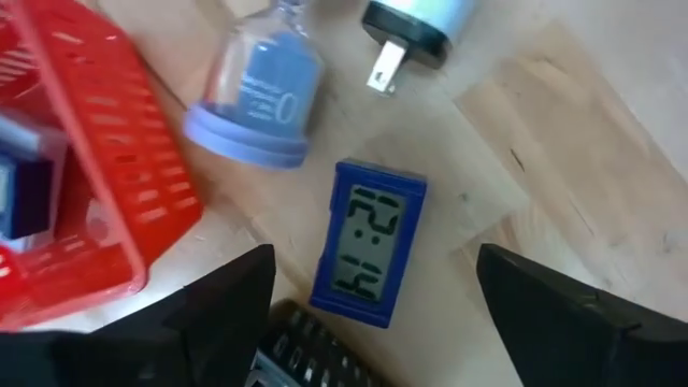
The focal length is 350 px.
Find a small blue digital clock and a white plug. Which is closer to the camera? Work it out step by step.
Small blue digital clock: pixel (367, 255), depth ≈ 13.4 cm
White plug: pixel (414, 26), depth ≈ 10.0 cm
Comparison: 10.0 < 13.4
Closer: white plug
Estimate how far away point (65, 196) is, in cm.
16.6
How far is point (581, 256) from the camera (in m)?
0.13
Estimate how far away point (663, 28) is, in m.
0.11
